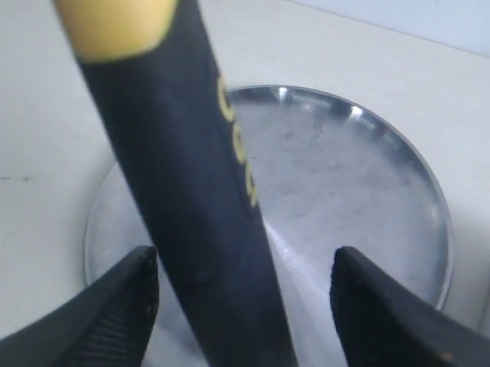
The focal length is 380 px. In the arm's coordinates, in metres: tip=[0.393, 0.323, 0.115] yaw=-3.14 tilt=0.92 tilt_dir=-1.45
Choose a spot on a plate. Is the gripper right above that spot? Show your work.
Plate: pixel (342, 181)
Spot straight below the gripper: (272, 338)
Offset right in the image: about 0.059 m
Offset up in the image: about 0.115 m
Image right, in the arm's axes = (cos(yaw), sin(yaw)) = (cos(-3.14), sin(-3.14)) = (-1.000, -0.002)
Image up, in the arm's axes = (-sin(yaw), cos(yaw)) = (0.002, -1.000)
Move = offset right * image right + offset up * image up = 0.059 * (-1.000, -0.002) + 0.115 * (0.002, -1.000) = (-0.059, -0.115) m
New position = tip + move = (0.393, 0.323) + (-0.059, -0.115) = (0.334, 0.208) m
Length of the move = sqrt((-0.059)^2 + (-0.115)^2) = 0.129 m
Lined up (within 0.02 m)? 0.129 >= 0.02, so no
